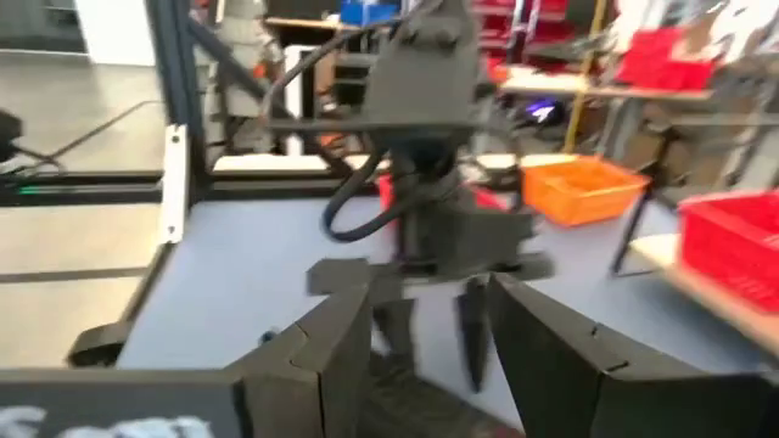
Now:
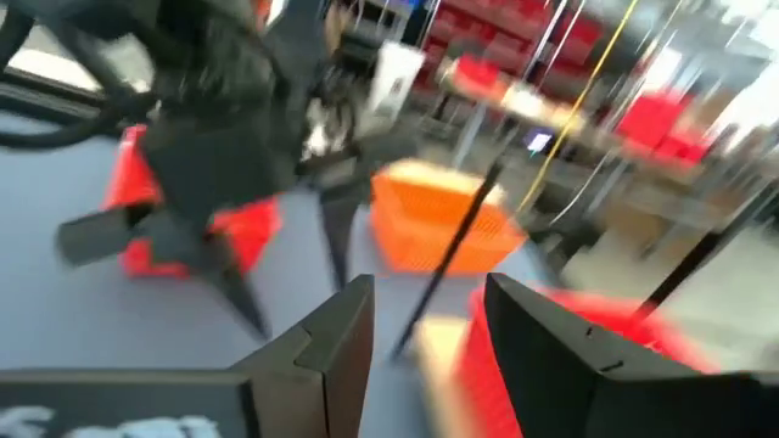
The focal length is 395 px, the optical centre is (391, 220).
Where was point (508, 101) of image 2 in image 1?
[512, 83]
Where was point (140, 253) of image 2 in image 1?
hidden
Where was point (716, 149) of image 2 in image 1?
[721, 61]
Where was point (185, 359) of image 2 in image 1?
hidden
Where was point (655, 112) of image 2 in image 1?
[650, 47]
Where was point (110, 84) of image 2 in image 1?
[335, 163]
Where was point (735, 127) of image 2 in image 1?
[732, 37]
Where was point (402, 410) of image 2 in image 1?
[646, 298]
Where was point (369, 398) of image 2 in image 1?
[623, 296]
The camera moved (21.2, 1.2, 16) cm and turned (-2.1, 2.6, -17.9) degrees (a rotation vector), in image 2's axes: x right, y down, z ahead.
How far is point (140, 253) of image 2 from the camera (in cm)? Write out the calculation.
Match in image 1: hidden, so can't triangulate
Estimated depth ~ 28.6 cm
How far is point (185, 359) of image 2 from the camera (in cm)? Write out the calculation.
Match in image 1: hidden, so can't triangulate
Estimated depth ~ 25.2 cm
